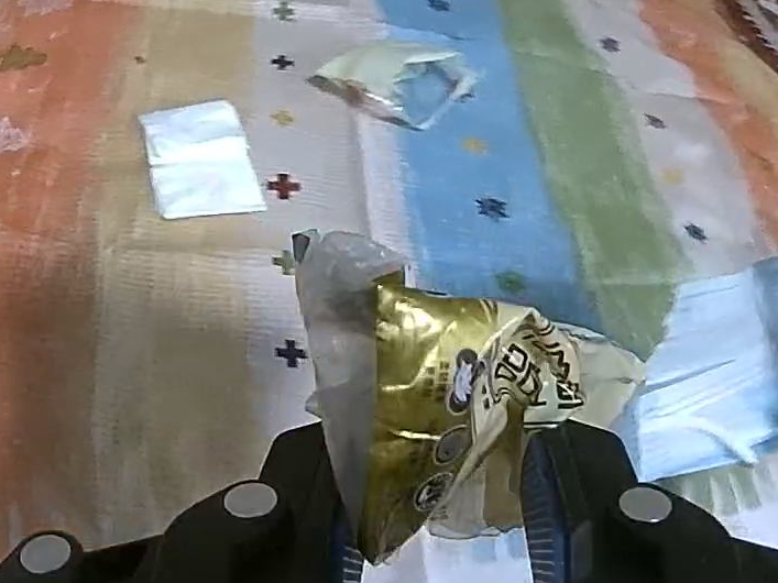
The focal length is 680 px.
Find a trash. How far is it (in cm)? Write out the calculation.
Position in the image: (408, 85)
Edge pixels: (334, 59), (463, 97)
Span in pixels = sqrt((463 - 334)**2 + (97 - 59)**2) = 134 px
Real span ~ 10.4 cm
Distance from the camera = focal length * real span / span in pixels = 680 * 10.4 / 134 = 52.8 cm
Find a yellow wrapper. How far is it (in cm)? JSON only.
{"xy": [469, 373], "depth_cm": 9.2}
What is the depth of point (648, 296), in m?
0.461
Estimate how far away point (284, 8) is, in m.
0.515
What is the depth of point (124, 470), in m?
0.271
